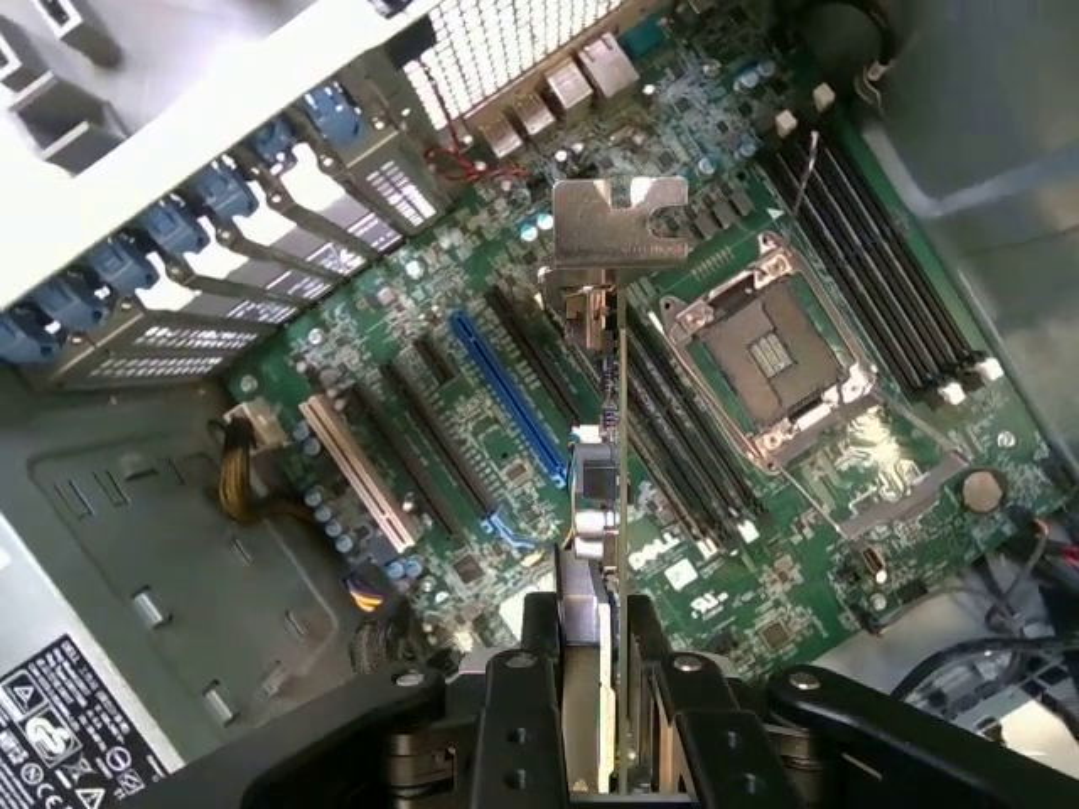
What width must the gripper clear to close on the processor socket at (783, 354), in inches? Around 3.0 in across.
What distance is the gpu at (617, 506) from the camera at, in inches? I'd say 5.6 in.
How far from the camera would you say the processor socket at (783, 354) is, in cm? Approximately 31.8 cm.
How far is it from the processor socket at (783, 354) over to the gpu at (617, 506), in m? I'd say 0.207 m.
